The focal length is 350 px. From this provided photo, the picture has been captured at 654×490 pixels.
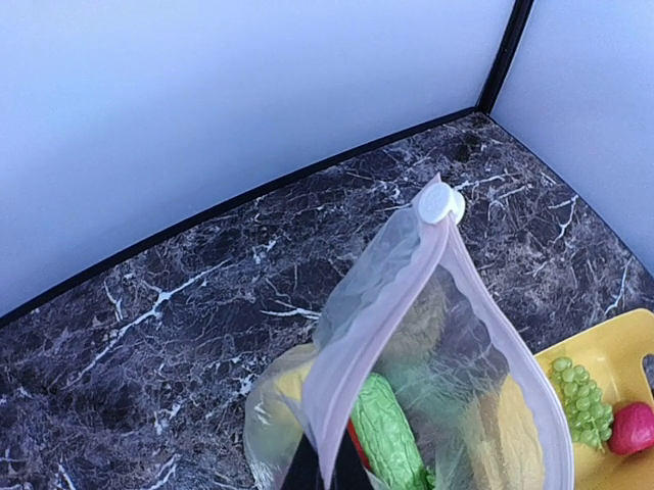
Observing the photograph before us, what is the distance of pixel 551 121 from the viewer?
2.058ft

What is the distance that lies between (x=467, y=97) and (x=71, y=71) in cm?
76.4

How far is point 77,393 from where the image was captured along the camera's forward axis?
0.340 metres

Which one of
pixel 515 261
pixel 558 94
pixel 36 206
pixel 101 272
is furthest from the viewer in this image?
pixel 558 94

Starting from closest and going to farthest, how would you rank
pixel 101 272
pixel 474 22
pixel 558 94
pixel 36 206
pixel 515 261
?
pixel 36 206
pixel 101 272
pixel 515 261
pixel 474 22
pixel 558 94

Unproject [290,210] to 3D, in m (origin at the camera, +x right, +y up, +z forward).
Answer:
(-0.041, 0.053, 0.514)

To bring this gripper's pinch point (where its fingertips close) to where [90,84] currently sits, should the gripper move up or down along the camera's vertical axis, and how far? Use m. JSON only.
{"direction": "up", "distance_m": 0.226}

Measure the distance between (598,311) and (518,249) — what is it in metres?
0.180

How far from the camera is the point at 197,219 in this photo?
0.513 meters

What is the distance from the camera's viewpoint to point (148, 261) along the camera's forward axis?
1.485ft

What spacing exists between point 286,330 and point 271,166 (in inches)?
10.42

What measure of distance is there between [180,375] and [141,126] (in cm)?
29.8

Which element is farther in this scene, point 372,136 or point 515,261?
point 372,136

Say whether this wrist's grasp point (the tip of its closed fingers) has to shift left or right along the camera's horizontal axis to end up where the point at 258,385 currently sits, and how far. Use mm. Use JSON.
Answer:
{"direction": "left", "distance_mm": 69}

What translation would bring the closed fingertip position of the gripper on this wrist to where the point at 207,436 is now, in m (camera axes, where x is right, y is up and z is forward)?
(-0.124, -0.154, 0.241)

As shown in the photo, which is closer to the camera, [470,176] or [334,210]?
[334,210]

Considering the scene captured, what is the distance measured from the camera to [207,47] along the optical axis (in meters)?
0.341

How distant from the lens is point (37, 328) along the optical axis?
0.380 meters

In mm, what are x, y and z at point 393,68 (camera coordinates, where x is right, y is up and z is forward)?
(126, 298, 527)

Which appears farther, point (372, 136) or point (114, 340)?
point (372, 136)

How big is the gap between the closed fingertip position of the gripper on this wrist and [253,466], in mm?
293

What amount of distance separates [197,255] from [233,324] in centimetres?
11.4

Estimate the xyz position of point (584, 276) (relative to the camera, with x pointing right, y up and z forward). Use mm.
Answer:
(449, -50, 474)

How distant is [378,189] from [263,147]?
0.630ft

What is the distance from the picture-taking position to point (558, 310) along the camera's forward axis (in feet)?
1.436

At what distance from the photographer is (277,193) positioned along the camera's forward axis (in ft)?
1.748

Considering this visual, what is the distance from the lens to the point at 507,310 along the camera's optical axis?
0.436 m
